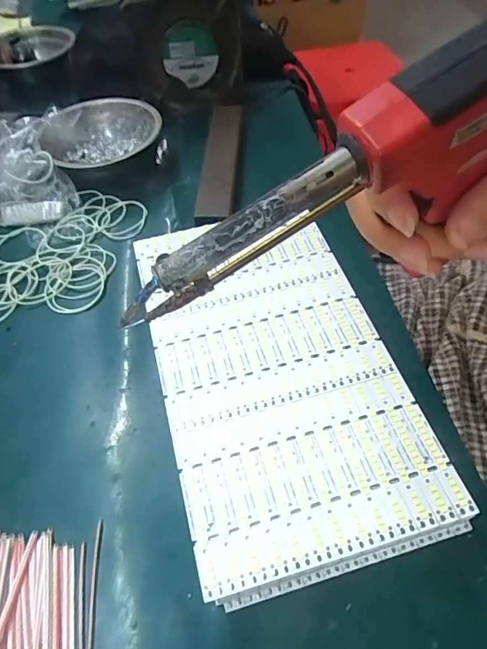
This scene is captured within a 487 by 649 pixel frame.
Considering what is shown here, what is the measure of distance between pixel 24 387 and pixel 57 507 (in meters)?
0.094

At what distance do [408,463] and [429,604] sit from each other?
0.071m

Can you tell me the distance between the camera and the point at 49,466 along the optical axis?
28.0 centimetres

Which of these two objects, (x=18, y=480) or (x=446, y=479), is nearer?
(x=446, y=479)

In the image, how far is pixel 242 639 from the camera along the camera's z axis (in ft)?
0.721

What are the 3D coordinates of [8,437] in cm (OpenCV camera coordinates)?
(-15.7, 7.6, 29.1)

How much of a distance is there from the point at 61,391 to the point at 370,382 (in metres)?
0.213

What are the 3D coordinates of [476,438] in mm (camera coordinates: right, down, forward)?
(180, 88, 342)

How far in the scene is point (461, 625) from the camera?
0.733 ft

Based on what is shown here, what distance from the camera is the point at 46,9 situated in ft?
2.323

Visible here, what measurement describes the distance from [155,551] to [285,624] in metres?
0.079

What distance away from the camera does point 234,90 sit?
20.80 inches

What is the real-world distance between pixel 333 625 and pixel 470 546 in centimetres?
8.6

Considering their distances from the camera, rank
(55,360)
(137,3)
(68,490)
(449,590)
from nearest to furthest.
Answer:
(449,590)
(68,490)
(55,360)
(137,3)

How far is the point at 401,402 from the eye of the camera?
0.855 feet

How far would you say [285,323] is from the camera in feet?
0.987

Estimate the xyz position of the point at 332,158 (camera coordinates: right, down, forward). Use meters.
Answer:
(0.033, -0.061, 0.163)

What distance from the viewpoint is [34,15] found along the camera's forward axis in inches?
28.04

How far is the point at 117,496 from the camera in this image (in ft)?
0.874

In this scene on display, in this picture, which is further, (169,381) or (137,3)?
(137,3)

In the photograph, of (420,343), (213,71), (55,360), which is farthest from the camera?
(213,71)

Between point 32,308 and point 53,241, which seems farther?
point 53,241

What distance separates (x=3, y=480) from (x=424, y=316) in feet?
1.161
